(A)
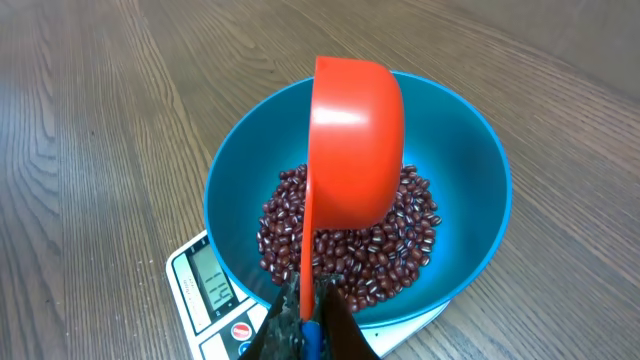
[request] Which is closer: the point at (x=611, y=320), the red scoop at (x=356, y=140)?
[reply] red scoop at (x=356, y=140)
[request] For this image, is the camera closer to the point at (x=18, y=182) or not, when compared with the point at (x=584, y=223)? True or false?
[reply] false
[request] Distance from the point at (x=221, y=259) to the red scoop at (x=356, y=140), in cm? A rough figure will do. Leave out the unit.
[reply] 10
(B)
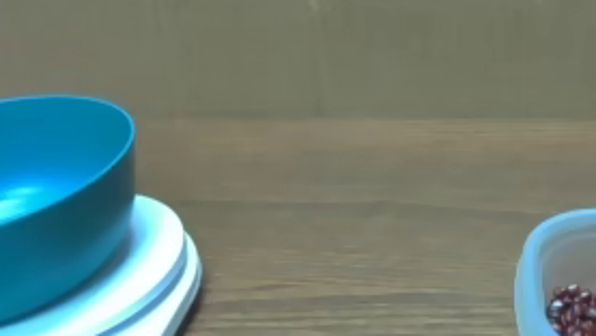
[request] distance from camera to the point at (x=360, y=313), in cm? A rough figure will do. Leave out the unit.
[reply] 40
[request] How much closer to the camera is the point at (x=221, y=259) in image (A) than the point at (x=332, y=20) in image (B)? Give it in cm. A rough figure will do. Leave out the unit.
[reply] 44
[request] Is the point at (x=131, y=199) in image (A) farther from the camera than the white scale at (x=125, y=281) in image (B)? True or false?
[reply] false
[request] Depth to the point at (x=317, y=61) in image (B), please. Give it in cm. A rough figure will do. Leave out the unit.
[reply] 63
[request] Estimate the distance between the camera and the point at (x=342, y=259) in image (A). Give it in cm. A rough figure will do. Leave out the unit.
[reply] 20
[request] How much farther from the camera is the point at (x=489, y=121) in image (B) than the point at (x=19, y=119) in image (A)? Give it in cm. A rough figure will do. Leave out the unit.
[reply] 16
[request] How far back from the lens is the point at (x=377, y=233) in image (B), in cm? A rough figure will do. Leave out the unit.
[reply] 47
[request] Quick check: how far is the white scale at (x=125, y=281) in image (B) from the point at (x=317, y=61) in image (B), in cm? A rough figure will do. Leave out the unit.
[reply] 31
